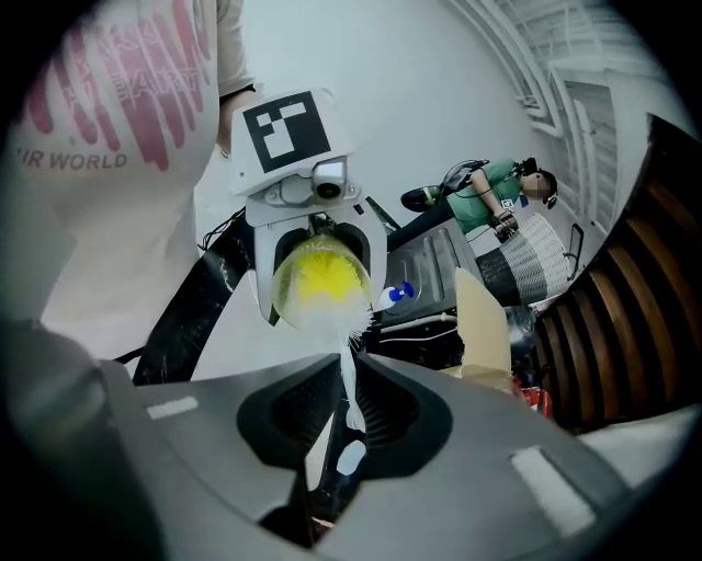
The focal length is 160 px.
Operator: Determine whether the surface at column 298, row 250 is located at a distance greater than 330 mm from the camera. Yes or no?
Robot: No
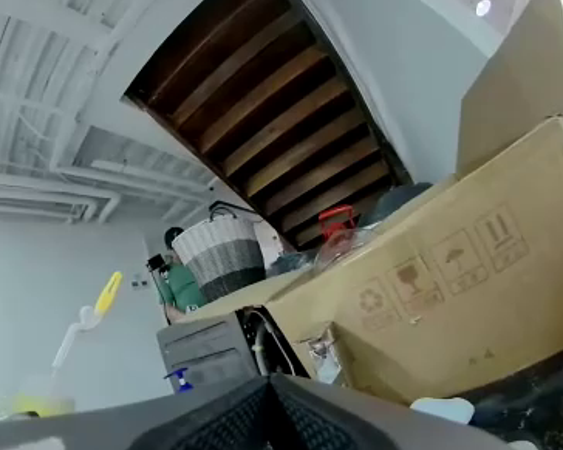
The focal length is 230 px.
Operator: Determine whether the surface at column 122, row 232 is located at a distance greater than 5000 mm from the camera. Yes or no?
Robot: No
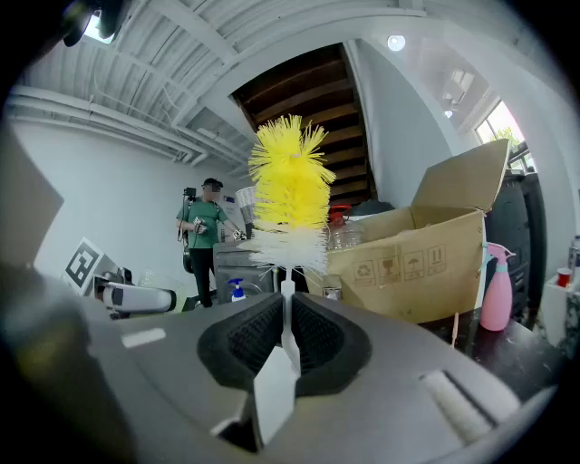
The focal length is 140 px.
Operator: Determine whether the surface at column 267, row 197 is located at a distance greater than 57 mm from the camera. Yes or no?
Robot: Yes
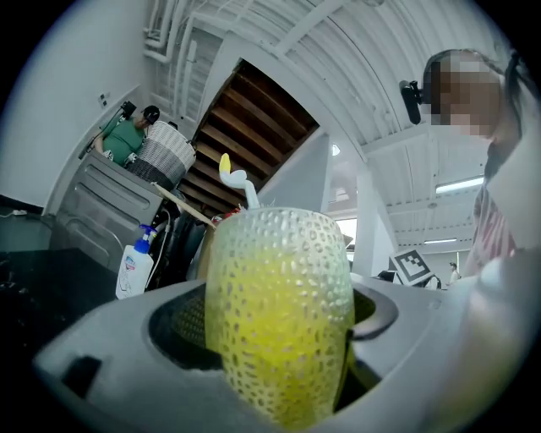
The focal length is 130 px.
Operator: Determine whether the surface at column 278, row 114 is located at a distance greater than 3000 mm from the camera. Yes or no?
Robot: No
